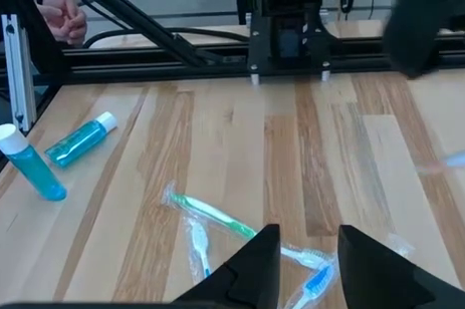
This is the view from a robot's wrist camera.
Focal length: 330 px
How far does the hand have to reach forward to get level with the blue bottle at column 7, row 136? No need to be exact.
Around 20 cm forward.
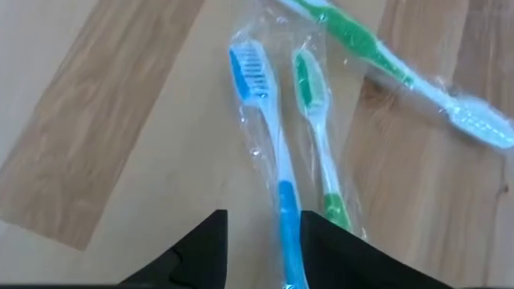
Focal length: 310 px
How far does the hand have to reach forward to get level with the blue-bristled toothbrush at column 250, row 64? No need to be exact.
Around 5 cm forward.
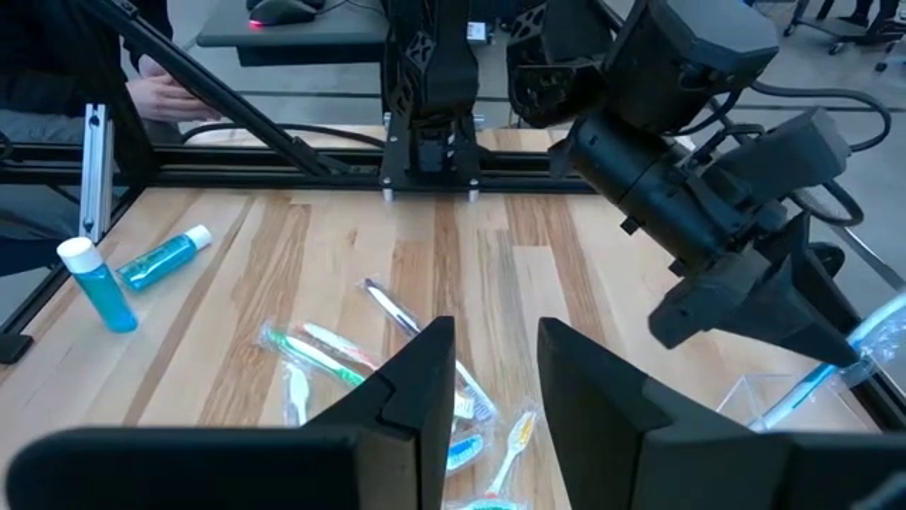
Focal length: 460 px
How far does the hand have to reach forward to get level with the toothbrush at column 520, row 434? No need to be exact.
Around 18 cm forward.
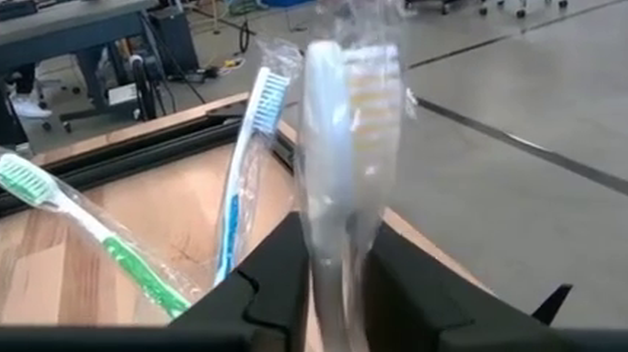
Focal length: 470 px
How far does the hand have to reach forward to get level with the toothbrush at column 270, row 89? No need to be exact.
Around 14 cm forward.
